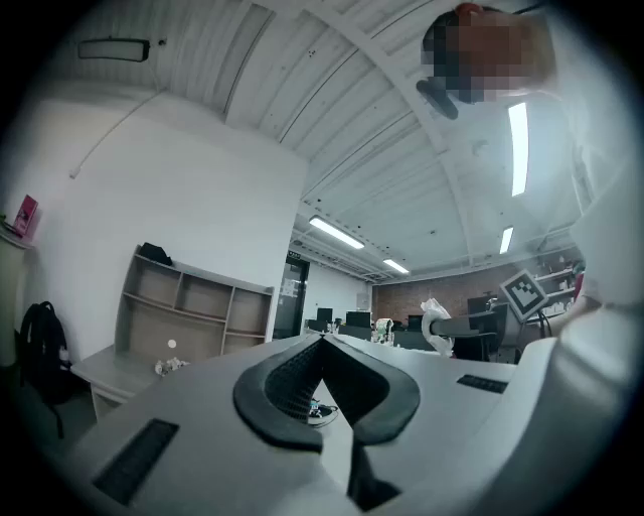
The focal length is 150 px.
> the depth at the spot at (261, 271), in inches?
44.1 inches
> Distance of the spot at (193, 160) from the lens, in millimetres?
897 millimetres
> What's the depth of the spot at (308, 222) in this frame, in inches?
119.0 inches
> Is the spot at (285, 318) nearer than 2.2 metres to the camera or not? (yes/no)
no
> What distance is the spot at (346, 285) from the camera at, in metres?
5.499 metres
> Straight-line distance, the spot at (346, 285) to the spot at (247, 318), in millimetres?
4783 millimetres
